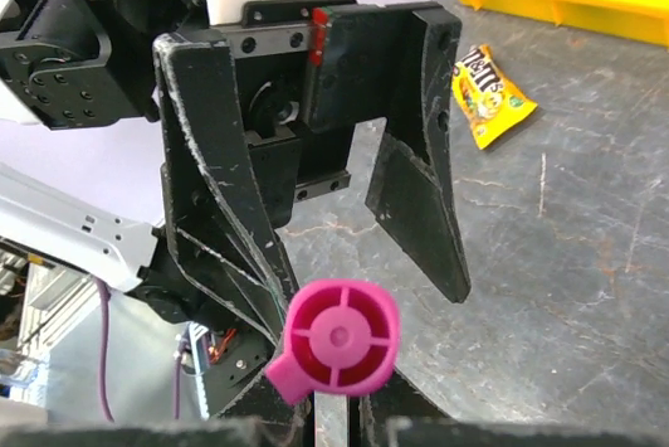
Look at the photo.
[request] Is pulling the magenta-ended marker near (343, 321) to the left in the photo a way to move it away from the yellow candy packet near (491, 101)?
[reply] yes
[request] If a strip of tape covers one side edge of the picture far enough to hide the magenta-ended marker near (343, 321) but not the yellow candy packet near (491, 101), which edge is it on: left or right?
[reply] left
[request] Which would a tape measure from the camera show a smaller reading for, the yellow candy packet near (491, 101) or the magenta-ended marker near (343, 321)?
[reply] the magenta-ended marker
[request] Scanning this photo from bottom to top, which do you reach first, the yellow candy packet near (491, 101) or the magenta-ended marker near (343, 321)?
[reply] the magenta-ended marker
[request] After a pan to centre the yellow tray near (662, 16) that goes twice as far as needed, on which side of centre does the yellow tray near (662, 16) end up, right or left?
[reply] left
